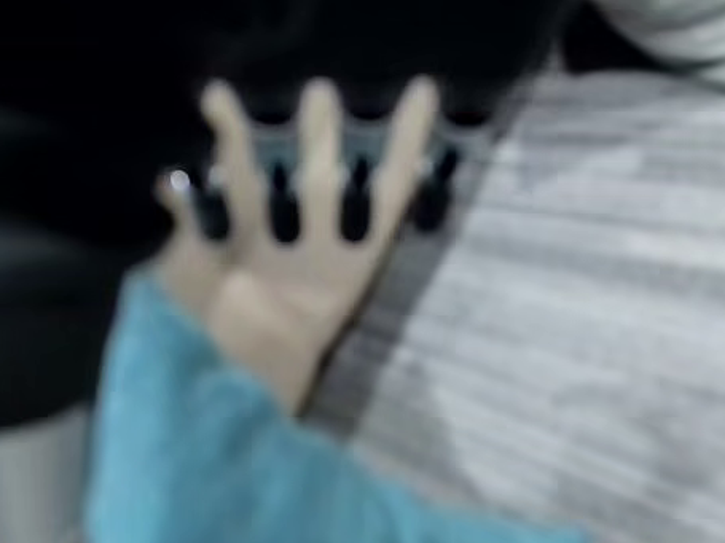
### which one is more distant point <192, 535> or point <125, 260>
point <192, 535>

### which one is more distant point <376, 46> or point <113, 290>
point <376, 46>

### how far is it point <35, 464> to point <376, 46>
Roughly 76mm in a straight line.

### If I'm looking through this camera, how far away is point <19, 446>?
Looks like 57mm.

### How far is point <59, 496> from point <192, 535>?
I'd say 136mm.

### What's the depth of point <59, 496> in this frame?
About 62mm from the camera.

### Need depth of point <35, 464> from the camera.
Point <35, 464> sits about 59mm away.

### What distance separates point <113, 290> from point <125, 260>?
I get 4mm.

